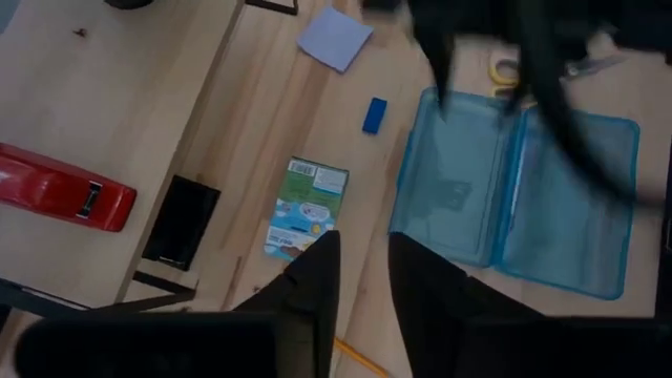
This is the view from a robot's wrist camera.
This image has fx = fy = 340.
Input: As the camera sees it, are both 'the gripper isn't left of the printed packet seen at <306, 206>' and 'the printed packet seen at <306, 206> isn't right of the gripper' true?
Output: Yes.
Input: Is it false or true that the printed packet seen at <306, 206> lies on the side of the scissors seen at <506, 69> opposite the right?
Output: True.
